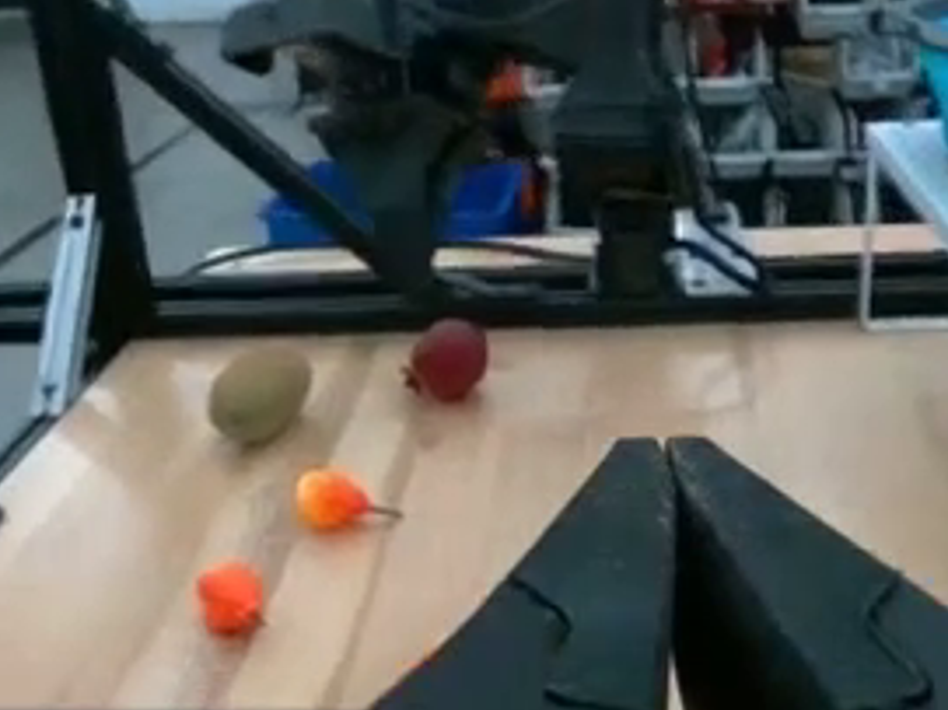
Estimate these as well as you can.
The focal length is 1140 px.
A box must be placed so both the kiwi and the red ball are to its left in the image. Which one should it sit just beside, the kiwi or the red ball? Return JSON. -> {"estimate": "the red ball"}
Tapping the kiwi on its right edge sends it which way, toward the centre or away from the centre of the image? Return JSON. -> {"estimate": "away from the centre"}
